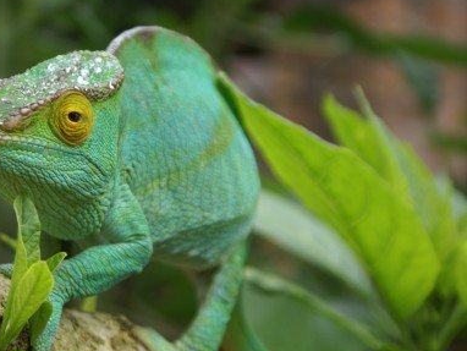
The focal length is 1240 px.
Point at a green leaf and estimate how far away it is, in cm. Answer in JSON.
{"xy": [350, 204], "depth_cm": 39.5}
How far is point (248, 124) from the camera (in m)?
0.39
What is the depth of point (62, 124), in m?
0.32
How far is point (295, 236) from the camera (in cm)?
48.0
